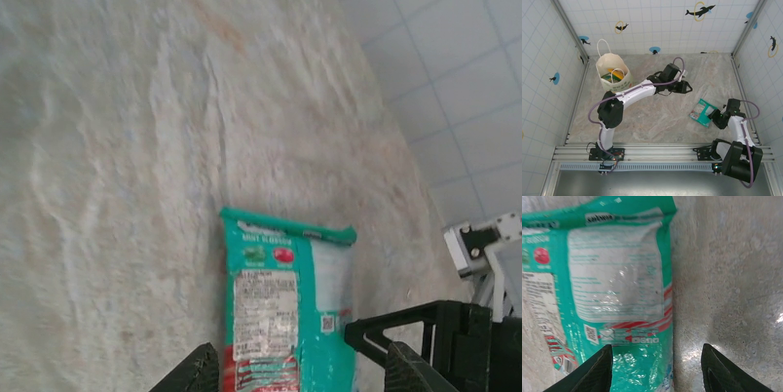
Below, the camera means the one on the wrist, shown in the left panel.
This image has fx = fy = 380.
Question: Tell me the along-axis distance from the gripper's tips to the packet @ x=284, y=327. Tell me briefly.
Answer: 5.3 inches forward.

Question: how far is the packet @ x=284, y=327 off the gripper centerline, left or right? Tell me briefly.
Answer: Roughly 0.4 inches left.

